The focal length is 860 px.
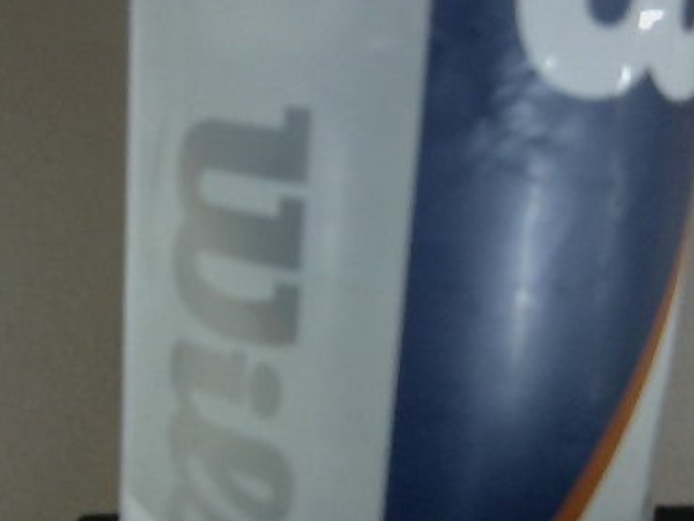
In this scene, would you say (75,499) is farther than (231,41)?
Yes

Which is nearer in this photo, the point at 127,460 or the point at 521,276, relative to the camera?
the point at 521,276

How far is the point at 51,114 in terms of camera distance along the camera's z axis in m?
0.150

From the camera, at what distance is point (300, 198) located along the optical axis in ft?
0.278

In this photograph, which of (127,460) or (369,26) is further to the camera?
(127,460)

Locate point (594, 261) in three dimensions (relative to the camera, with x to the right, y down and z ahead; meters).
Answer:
(0.025, 0.000, 0.088)

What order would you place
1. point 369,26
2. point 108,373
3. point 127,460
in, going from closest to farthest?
point 369,26 < point 127,460 < point 108,373

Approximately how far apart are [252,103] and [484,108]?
2.3cm

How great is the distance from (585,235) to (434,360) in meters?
0.019

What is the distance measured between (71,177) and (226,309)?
0.075 m

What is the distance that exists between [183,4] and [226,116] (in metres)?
0.013

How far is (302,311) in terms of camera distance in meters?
0.087

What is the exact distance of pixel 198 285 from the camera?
0.093 metres

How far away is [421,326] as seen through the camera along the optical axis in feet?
0.281

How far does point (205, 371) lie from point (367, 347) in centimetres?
1.9

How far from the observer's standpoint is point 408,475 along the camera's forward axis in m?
0.089

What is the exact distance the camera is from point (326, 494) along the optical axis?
0.298 feet

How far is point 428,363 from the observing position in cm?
8.6

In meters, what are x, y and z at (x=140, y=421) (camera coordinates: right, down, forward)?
(-0.025, 0.019, 0.103)

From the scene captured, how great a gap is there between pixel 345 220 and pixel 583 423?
0.111ft

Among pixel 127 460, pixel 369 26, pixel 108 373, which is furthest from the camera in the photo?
pixel 108 373

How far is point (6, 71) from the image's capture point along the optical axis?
14.8cm

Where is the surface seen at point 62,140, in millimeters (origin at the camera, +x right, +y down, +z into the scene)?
(-51, -21, 152)
